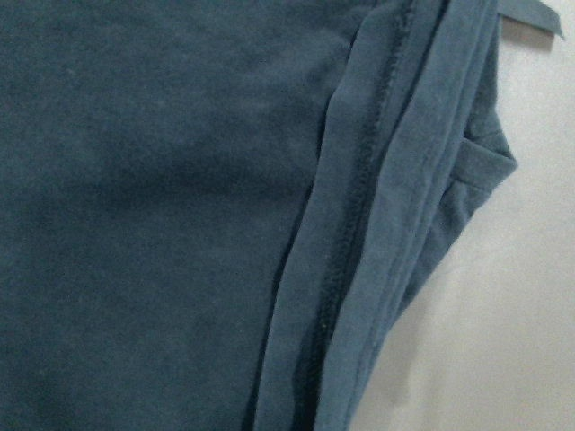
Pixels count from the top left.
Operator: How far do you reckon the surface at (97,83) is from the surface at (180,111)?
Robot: 2.9 centimeters.
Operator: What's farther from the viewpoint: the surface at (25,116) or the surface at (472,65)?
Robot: The surface at (472,65).
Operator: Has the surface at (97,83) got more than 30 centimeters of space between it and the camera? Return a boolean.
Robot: False
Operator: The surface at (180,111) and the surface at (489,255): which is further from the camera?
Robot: The surface at (489,255).
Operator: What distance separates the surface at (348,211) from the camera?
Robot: 15.2 centimeters.
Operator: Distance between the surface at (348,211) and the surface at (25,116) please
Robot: 11.3 centimeters.
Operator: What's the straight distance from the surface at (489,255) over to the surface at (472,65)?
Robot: 7.8 centimeters.
